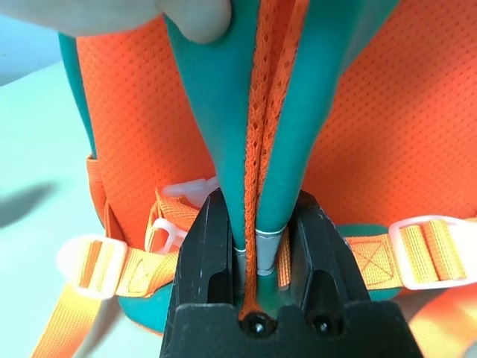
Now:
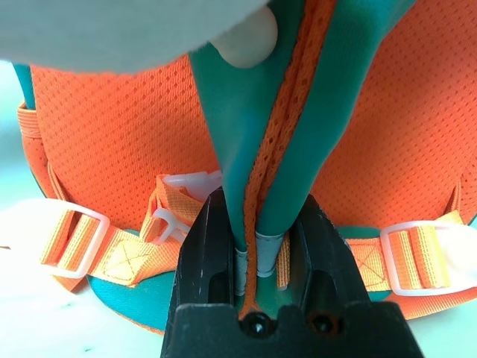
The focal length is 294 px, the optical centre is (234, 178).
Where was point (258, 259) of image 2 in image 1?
moved
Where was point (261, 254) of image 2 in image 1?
moved
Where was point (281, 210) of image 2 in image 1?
moved
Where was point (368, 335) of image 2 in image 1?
on the gripper
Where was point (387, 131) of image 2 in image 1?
moved
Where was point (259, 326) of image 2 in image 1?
on the gripper
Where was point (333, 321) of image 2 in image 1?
on the gripper
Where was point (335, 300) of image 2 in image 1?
on the gripper
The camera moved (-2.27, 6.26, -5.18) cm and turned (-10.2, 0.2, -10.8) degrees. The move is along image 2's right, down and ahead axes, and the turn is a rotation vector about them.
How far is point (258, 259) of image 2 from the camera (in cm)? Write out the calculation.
In image 1: it moved, so can't triangulate
Depth ≈ 9.8 cm
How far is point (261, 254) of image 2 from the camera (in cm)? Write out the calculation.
In image 1: it moved, so can't triangulate
Depth ≈ 9.7 cm
